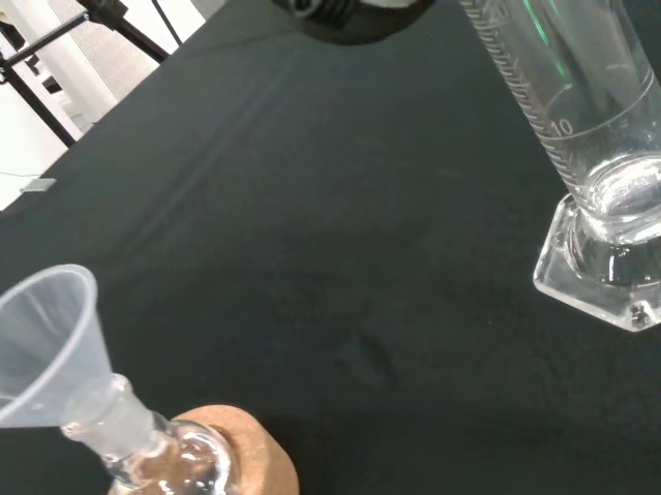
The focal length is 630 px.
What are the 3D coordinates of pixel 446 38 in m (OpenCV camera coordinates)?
(0.098, -0.177, 0.536)

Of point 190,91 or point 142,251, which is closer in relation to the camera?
point 142,251

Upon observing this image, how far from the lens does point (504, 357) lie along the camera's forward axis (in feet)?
0.935

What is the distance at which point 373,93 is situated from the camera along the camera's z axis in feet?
1.706

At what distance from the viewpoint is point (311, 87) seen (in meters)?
0.578

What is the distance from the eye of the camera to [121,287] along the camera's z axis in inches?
18.24

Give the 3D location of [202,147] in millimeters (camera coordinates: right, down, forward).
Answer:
(-118, -92, 582)

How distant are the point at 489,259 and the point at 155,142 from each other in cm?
41.5

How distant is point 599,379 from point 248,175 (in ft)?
1.060

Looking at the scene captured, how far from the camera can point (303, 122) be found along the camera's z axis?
0.533 meters

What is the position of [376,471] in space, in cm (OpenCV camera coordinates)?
(1.9, 9.6, 27.1)

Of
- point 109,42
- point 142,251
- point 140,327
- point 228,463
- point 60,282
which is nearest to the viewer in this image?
point 60,282

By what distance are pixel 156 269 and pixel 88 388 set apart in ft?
0.843

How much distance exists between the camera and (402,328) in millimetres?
322

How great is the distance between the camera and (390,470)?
268 millimetres

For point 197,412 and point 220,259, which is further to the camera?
point 220,259

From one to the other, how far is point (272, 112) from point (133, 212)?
5.97 inches

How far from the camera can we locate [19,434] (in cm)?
39.0

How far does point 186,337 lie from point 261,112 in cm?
26.7

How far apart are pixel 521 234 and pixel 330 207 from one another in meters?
0.138

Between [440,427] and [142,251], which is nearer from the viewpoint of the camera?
[440,427]

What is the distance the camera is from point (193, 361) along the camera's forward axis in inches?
14.61

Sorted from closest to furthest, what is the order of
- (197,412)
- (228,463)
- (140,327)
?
(228,463), (197,412), (140,327)
